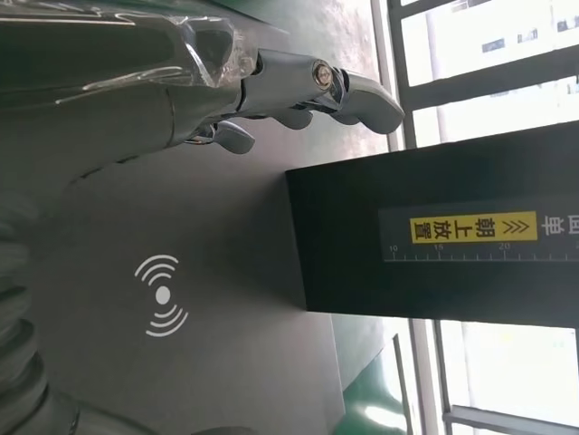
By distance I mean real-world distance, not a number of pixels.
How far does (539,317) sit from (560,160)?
0.343 ft

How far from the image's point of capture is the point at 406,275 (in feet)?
1.00

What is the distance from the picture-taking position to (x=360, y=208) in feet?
1.04

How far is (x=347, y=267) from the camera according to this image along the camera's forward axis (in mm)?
336

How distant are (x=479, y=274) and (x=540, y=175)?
0.257ft

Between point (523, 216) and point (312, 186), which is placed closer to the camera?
point (523, 216)

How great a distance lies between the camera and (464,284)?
0.28 metres

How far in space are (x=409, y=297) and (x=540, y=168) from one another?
5.24 inches

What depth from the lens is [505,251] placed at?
0.26m

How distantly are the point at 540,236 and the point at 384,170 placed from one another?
115 millimetres

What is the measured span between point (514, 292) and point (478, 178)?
0.08m

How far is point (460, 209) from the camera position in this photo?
0.892 feet

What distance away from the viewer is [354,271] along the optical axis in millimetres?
333

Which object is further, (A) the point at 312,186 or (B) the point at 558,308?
(A) the point at 312,186

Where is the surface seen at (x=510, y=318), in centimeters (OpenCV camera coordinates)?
(15.4, 7.0, 26.6)

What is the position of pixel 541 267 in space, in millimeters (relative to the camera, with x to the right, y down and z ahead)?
(165, 33, 249)

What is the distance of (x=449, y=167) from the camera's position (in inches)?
10.66

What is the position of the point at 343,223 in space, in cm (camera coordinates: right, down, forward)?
(4.6, 0.5, 33.0)

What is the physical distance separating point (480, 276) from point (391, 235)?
0.07 metres

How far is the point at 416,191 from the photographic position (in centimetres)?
28.8
